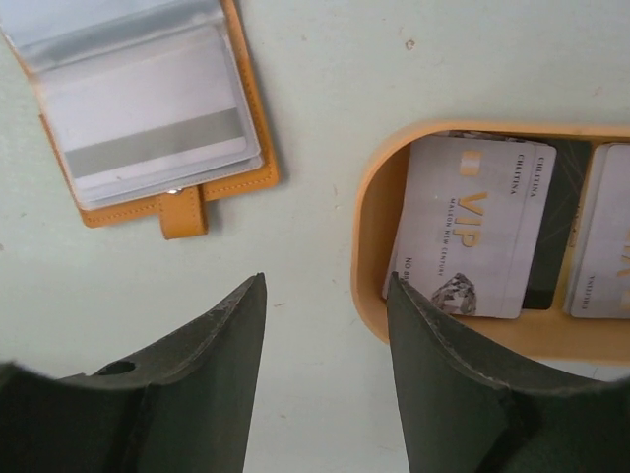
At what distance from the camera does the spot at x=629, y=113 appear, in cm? 18.6
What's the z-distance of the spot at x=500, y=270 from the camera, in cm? 20.5
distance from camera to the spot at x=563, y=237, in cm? 19.9
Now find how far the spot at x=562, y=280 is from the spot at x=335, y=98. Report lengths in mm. 144
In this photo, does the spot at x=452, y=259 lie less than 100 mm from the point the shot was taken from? nope
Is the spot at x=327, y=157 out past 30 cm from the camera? nope
